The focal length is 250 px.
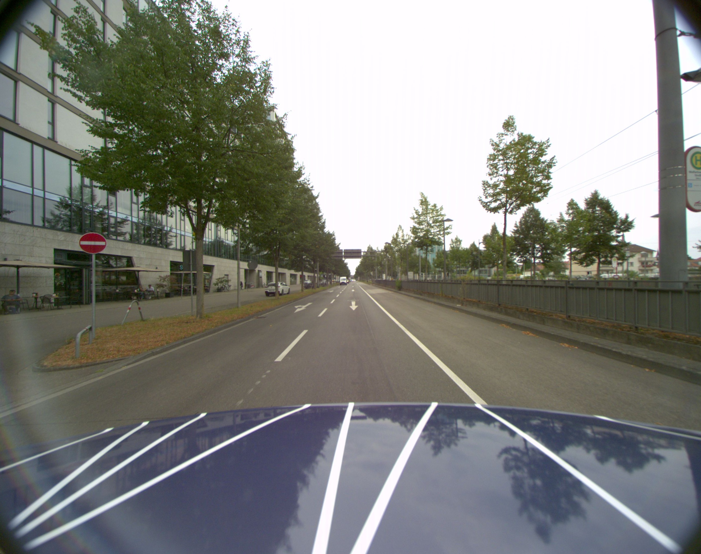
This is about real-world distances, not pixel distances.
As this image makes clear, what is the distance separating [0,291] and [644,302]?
25668mm

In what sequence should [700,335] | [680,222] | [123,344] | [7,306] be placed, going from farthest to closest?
1. [7,306]
2. [123,344]
3. [680,222]
4. [700,335]

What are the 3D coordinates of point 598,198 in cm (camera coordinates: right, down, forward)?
(2846, -936, 2847)

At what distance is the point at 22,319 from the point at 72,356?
11971 mm

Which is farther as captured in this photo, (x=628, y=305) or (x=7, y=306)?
(x=7, y=306)

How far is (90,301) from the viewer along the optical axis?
1673cm

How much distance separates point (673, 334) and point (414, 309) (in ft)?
29.6

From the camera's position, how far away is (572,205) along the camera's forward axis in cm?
1878

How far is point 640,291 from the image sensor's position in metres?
4.43

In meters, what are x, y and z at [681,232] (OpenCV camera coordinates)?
(5.69, -0.82, 4.25)

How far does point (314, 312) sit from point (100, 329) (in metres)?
8.78

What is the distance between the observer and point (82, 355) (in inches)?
223

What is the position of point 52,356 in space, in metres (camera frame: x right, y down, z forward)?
(-7.73, 1.96, 6.35)

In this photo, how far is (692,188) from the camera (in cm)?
438

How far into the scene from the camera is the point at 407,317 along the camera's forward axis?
34.2ft

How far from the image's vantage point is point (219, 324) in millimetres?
9137

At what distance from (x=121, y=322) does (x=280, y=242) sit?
9018 mm

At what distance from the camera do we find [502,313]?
8351 mm

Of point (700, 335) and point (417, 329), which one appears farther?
point (417, 329)

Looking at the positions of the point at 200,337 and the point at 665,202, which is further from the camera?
the point at 200,337

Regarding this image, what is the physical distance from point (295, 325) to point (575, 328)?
328 inches

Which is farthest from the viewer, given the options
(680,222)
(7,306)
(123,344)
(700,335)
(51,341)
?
(7,306)

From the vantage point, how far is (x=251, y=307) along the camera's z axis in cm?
1465
